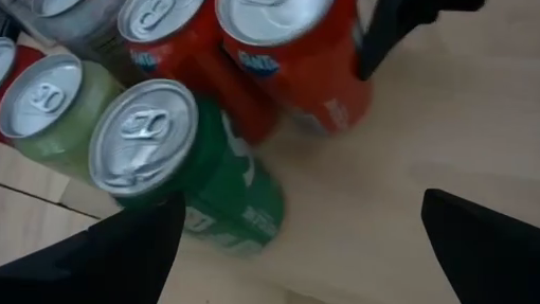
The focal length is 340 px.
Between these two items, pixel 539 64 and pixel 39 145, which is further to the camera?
pixel 539 64

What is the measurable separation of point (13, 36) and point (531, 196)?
2.303ft

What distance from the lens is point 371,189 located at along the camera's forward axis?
0.744 feet

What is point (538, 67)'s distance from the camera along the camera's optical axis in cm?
22.9

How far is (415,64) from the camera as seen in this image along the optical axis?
261mm

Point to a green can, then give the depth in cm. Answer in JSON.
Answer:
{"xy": [190, 164], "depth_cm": 13.8}

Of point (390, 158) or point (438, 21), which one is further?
point (438, 21)

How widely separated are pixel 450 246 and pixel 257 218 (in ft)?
0.385

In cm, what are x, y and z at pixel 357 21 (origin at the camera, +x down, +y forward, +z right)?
(-6.6, 17.2, 4.5)

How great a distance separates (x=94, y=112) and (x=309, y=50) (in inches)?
4.55

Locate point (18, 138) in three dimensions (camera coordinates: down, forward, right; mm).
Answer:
(-7, 178, -130)

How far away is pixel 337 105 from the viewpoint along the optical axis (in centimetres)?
20.4

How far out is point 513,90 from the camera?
227 millimetres

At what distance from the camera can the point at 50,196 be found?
15.08 inches

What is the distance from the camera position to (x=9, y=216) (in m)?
0.390

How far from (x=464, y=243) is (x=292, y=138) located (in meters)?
0.183

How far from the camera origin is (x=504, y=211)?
195 millimetres

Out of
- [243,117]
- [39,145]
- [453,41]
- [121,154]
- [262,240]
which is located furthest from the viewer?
[453,41]
